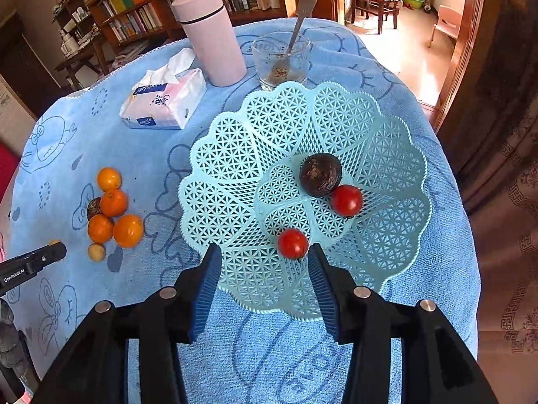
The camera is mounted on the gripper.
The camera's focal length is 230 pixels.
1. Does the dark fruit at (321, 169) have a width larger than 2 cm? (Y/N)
Y
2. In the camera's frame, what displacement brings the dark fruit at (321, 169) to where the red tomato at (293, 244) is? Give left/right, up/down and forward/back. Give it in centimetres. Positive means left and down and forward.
[+2.9, +6.3, -2.2]
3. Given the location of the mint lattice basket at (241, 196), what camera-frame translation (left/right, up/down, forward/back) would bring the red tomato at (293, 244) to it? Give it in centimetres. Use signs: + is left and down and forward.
[+4.6, -3.8, +5.8]
